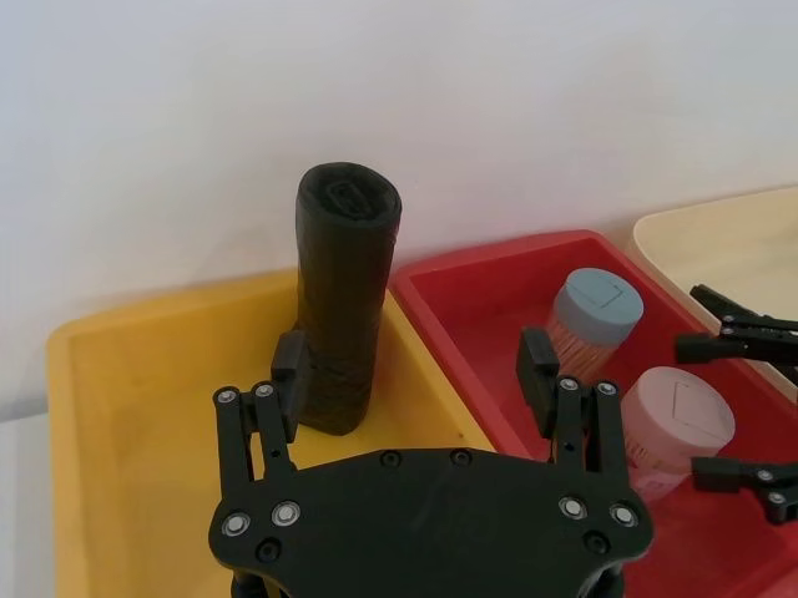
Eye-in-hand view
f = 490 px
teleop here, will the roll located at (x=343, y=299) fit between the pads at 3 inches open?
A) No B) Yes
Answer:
B)
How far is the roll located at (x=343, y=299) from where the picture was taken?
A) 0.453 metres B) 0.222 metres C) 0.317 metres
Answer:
B)
